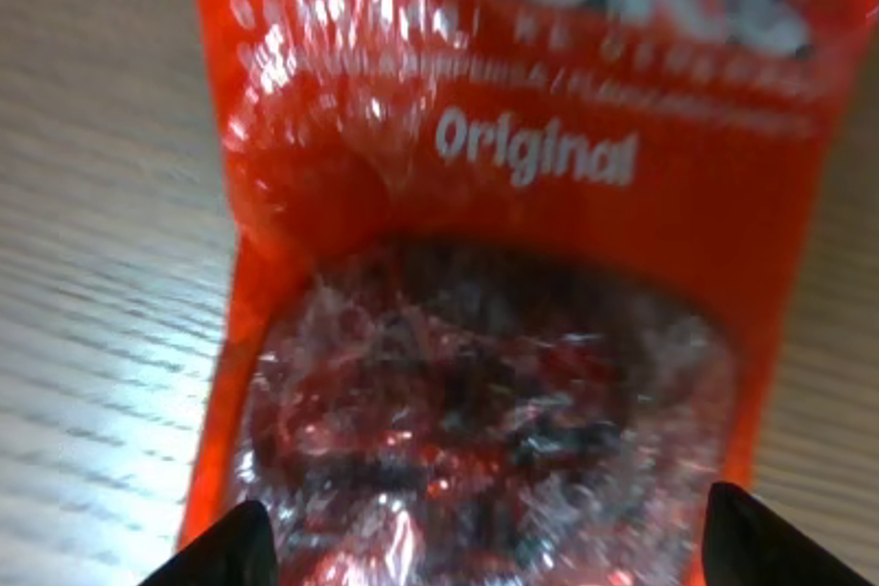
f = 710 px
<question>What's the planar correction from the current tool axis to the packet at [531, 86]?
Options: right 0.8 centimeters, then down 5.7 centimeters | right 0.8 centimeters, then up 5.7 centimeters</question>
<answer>right 0.8 centimeters, then up 5.7 centimeters</answer>
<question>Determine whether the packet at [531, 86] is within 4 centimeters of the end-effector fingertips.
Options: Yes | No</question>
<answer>No</answer>
